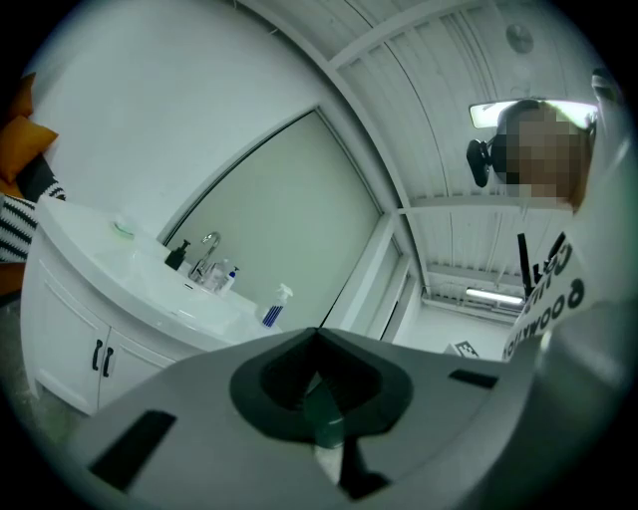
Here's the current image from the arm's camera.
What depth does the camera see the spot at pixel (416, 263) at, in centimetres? Roughly 278.2 centimetres.
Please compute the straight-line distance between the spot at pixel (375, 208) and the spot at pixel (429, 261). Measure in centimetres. Roughly 198.4 centimetres.
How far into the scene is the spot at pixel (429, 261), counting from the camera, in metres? Roughly 2.820 metres.
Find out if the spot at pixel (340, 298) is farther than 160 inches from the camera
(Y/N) N.
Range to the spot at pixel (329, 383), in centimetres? Roughly 8.6 centimetres.
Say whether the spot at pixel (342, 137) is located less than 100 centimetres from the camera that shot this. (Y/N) N.
